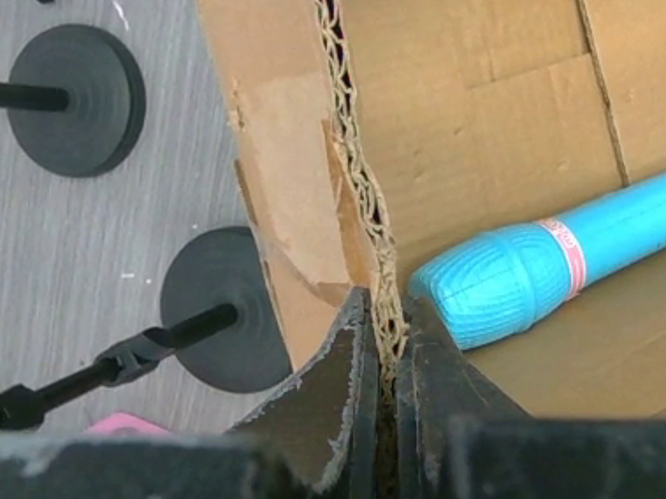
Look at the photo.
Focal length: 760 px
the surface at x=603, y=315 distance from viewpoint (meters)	0.319
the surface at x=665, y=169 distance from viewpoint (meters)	0.373
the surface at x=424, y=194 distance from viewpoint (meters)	0.324
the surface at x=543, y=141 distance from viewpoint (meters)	0.346
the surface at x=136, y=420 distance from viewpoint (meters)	0.574
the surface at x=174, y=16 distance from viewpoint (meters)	0.529
